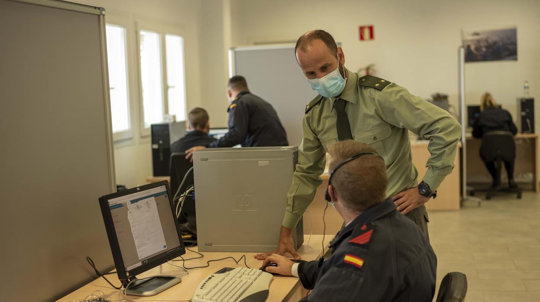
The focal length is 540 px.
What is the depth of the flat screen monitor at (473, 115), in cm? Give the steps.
Opposite edges: (470, 105), (471, 126)
Physical size ≈ 29.9 cm
Apparent size = √((471 − 470)² + (126 − 105)²) = 21 px
Distance = focal length × physical size / apparent size = 540 × 29.9 / 21 = 768.9 cm
